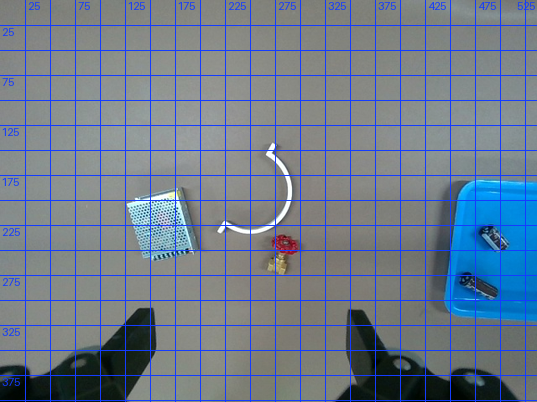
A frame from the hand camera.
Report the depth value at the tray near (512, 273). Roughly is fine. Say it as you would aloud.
Sixty-three centimetres.
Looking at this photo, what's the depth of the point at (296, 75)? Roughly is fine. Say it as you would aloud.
Sixty centimetres.
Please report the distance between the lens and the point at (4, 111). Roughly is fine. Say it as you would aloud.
Sixty-two centimetres.
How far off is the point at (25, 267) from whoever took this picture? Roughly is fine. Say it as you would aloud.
Sixty-seven centimetres.
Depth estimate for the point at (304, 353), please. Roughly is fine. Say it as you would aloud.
Sixty-seven centimetres.
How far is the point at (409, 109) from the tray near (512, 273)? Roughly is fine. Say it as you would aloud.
Thirty-eight centimetres.
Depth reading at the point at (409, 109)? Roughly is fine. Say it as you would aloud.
Sixty centimetres.
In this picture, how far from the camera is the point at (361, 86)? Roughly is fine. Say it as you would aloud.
Sixty centimetres.
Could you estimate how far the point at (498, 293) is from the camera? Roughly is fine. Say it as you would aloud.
Sixty-three centimetres.
